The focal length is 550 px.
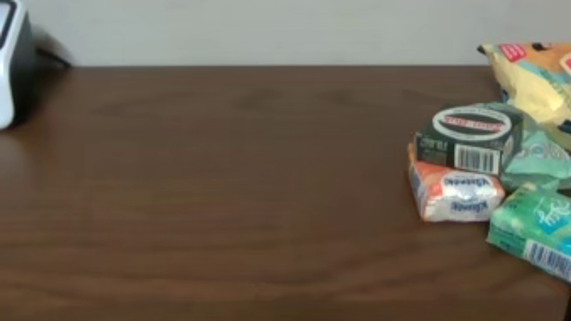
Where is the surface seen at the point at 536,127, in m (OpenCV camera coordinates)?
(0.193, -0.026, 0.426)

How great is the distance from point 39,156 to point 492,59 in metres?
0.433

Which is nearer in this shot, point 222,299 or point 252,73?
point 222,299

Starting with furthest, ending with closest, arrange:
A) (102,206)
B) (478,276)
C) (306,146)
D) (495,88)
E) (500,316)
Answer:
(495,88) → (306,146) → (102,206) → (478,276) → (500,316)

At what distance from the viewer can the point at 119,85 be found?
22.29 inches

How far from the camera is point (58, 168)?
0.434m

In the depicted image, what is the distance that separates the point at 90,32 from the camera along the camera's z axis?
23.16 inches

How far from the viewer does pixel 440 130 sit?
0.406 m

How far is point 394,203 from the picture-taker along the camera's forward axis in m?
0.408

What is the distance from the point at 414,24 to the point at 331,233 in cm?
32.7

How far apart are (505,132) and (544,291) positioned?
0.115 m

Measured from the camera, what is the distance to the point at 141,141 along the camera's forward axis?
18.66 inches

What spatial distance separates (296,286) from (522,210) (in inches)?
6.00

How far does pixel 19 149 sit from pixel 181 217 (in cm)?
17.5

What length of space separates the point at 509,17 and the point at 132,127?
0.427m

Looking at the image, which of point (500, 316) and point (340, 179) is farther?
point (340, 179)

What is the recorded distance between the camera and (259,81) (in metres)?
0.584

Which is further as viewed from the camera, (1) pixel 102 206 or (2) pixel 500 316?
(1) pixel 102 206

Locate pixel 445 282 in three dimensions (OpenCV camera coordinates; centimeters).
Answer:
(9.8, 7.5, 34.0)

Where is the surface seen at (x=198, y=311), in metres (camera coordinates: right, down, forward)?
(-0.050, 0.087, 0.316)

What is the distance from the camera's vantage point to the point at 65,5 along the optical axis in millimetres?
571

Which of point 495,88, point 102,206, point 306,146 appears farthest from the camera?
point 495,88

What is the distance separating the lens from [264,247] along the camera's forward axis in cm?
36.4
